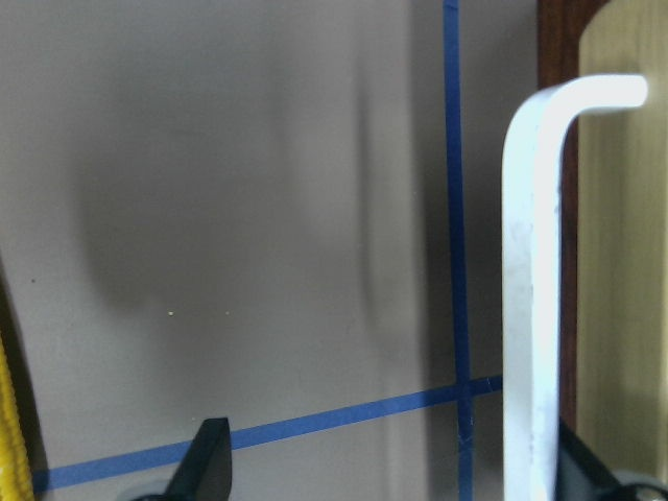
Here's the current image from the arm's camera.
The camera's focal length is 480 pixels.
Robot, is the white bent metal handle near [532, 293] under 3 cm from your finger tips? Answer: no
